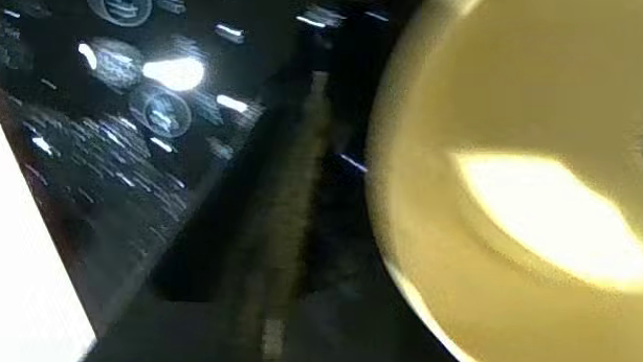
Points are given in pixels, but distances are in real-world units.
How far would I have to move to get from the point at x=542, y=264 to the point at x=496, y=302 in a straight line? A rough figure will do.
0.02m

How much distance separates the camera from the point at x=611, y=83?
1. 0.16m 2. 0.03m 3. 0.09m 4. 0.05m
1

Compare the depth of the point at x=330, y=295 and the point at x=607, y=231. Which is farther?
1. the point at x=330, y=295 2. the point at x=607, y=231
1

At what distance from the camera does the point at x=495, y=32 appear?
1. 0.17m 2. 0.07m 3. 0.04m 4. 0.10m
1

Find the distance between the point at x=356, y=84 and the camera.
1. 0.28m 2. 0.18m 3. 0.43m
2

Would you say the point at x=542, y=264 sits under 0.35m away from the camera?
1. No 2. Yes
2

